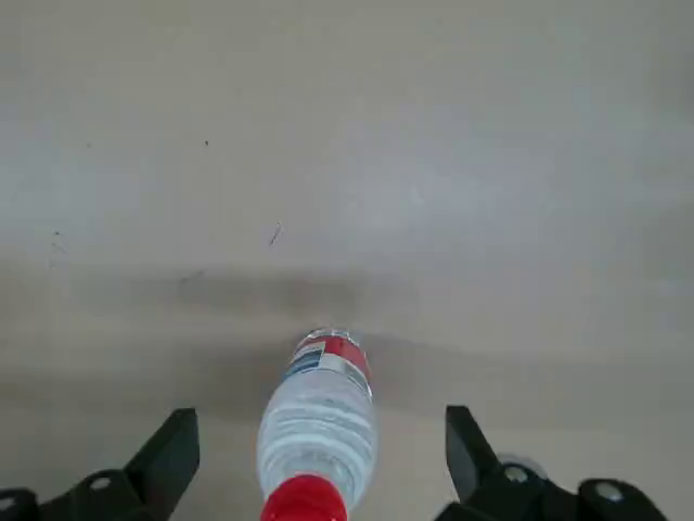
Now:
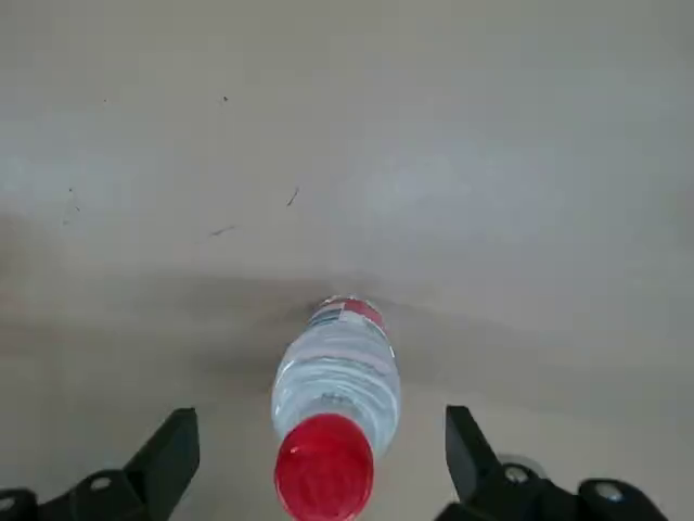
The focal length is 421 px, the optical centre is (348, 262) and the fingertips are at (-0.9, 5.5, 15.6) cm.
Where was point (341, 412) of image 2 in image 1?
[318, 472]
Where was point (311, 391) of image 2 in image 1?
[292, 444]
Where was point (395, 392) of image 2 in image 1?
[371, 441]
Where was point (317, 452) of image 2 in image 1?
[294, 517]
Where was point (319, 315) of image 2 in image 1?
[301, 357]
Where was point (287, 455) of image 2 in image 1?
[269, 519]
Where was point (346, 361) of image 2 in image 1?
[325, 417]
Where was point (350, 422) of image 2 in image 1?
[326, 483]
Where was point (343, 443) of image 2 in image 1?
[318, 507]
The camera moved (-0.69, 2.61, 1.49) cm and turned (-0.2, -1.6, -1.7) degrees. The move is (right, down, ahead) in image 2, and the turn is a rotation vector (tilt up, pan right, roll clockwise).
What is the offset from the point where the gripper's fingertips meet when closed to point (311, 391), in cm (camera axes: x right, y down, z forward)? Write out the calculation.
Same point in image 1: (292, 444)
Lens distortion: small
Corrected for the turn = (292, 444) rotated by (0.2, 1.6, 1.7) degrees = (299, 440)
Shift in y = 440 − 391 = 49 px
Pixels from centre = 440 − 262 = 178 px
Depth = (focal length × move down − pixels from centre × move ahead) / shift = (421 × 2.61 − 178 × 1.49) / 49 = (1098.81 − 265.22) / 49 = 833.59 / 49 = 17.0 cm
Right of the camera = (x − centre x) × depth / focal length = (311 − 348) × 17.0 / 421 = -1.5 cm
Down from the camera = (y − centre y) × depth / focal length = (391 − 262) × 17.0 / 421 = 5.2 cm
From the fingertips = (right, down, depth) − fingertips = (-1.5, 5.2, 17.0) − (-0.9, 5.5, 15.6) = (-0.6, -0.3, 1.4) cm
Would closing now pinch that exact spot? maybe
